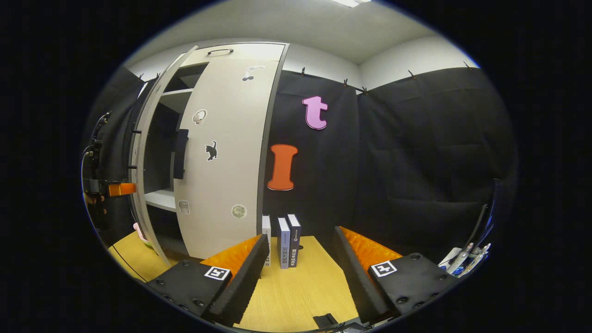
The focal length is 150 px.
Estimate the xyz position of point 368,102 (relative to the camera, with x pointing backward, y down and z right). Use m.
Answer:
(-1.012, -0.645, 0.604)

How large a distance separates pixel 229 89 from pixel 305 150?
0.683 metres

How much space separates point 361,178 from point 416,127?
1.948ft

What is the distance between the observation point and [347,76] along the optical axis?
1541 millimetres

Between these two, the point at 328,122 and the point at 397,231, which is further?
the point at 328,122

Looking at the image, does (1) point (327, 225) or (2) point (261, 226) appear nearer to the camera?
(2) point (261, 226)

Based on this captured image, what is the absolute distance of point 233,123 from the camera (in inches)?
15.28

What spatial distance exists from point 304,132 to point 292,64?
1.032m

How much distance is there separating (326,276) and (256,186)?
574mm

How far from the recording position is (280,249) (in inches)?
21.48

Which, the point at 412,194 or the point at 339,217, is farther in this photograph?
the point at 339,217

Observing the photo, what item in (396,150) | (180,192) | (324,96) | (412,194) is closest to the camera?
(180,192)

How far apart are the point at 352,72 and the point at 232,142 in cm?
217.6

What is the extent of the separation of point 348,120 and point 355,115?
10.0 cm

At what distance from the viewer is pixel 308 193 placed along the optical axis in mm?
992

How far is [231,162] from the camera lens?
0.392m

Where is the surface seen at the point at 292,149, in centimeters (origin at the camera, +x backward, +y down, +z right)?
(-95.1, -15.6, -2.5)

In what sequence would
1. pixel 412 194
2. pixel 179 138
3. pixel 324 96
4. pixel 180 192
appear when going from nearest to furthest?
pixel 179 138
pixel 180 192
pixel 412 194
pixel 324 96

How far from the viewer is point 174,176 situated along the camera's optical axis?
12.37 inches

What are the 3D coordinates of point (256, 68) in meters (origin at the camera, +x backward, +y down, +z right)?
(-0.389, -0.408, -0.141)

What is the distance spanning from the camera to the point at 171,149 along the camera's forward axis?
0.577 m

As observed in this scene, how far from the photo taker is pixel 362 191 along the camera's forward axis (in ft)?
3.334

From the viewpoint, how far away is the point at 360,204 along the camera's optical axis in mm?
1011
